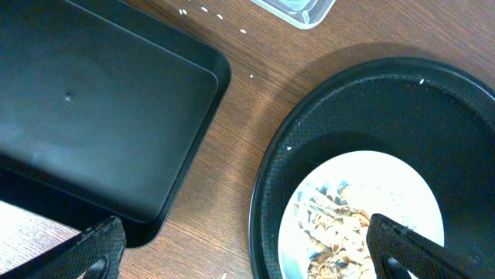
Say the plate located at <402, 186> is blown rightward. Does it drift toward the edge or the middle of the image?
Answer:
the edge
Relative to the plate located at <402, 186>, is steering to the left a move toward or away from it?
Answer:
away from
